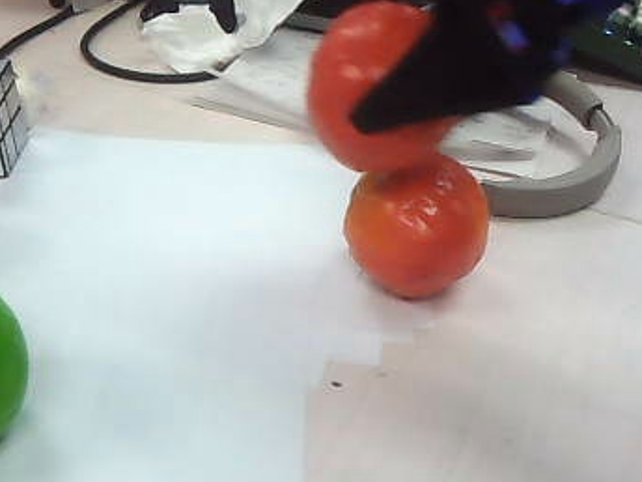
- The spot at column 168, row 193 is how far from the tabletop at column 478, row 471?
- 28.3 centimetres
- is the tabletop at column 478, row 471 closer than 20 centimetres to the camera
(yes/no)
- no
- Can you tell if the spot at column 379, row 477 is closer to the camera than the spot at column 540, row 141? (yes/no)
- yes
